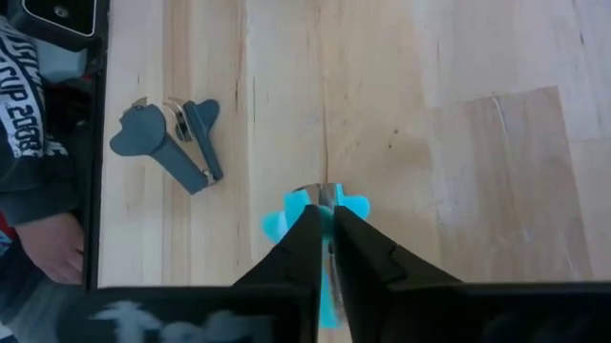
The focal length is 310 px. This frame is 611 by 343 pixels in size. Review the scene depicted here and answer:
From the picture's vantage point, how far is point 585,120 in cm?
10.0

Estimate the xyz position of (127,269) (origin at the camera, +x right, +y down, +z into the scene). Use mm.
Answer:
(-118, 67, 208)

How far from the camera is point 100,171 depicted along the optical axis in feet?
0.778

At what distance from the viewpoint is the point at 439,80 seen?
12.3 centimetres

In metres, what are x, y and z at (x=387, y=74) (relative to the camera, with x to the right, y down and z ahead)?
(0.036, -0.041, 0.134)

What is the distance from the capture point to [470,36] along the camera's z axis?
11.9 cm

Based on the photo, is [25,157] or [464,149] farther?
[25,157]

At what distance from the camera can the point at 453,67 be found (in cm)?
12.1

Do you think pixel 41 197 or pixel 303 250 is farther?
pixel 41 197

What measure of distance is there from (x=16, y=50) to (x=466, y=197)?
63.1 centimetres

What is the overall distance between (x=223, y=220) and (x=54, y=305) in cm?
60.2

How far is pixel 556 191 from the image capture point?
0.337 feet

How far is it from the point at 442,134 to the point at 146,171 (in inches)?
7.16

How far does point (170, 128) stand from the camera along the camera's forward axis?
19.9 cm

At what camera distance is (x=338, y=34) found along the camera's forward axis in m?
0.147

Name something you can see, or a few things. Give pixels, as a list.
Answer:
- cyan staple remover (304, 211)

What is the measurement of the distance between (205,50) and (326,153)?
0.354 ft
